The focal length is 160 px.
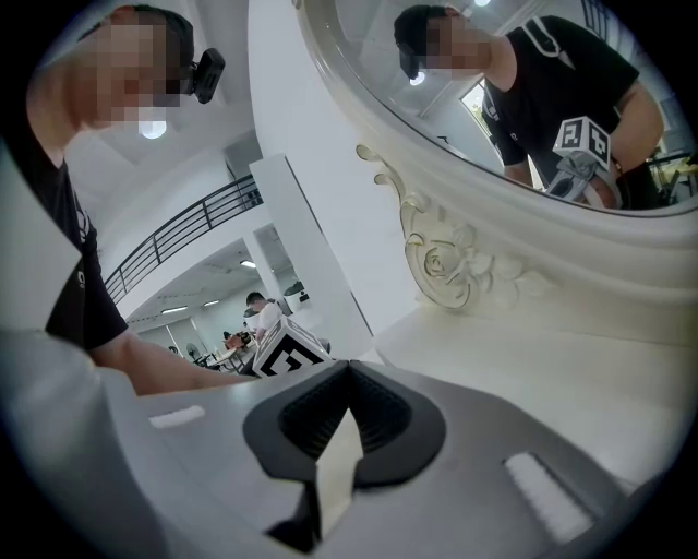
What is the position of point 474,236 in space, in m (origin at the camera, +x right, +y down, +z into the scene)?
(0.138, -0.046, 0.151)

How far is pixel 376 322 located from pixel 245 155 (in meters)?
5.04

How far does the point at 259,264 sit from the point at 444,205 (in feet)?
10.68

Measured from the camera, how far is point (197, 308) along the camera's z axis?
4765 millimetres

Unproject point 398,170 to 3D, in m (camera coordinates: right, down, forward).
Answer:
(0.069, -0.148, 0.197)

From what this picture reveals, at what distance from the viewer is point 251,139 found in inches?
126.14

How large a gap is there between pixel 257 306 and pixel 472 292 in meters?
2.13

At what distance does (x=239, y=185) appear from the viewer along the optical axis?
294.7 centimetres

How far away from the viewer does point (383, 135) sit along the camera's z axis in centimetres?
17.7

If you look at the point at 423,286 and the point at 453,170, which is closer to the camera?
the point at 453,170

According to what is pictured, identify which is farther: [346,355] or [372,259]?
[346,355]

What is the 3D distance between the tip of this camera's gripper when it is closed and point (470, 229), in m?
0.18

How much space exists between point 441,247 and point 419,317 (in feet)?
0.51

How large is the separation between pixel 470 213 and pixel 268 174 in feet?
3.94

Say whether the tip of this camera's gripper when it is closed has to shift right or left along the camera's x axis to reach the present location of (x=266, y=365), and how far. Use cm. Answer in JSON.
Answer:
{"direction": "left", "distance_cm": 8.2}

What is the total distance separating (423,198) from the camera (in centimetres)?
18.7

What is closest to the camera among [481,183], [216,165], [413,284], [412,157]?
[481,183]

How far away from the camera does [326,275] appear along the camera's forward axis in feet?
3.28

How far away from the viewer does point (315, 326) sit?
3.234 feet

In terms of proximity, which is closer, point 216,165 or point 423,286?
point 423,286

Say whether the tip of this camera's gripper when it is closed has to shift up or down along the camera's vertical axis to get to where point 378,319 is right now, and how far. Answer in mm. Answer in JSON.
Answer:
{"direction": "down", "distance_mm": 145}

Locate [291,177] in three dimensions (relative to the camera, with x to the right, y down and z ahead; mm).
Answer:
(-375, -670, 956)

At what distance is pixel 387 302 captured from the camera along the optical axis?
1.880ft

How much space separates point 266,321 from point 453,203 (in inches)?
77.32

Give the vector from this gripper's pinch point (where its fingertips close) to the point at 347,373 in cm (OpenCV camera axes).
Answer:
(0.6, 0.6, -1.2)

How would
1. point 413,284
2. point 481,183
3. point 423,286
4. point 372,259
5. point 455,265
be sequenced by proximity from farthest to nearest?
point 372,259
point 413,284
point 423,286
point 455,265
point 481,183

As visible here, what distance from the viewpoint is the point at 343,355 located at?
1034mm
